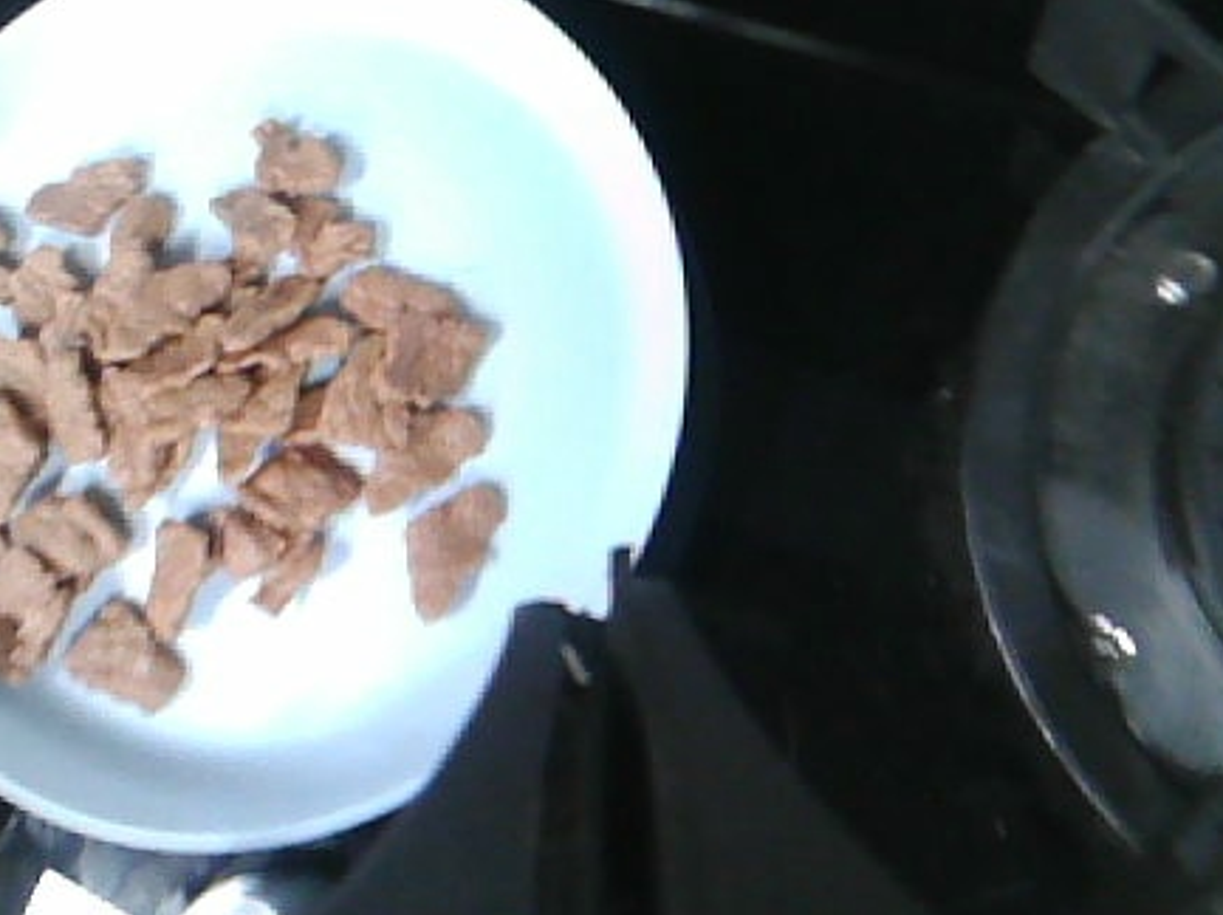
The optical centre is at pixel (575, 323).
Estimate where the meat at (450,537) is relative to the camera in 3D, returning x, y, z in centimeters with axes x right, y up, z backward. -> (-2.5, -4.2, -27.4)
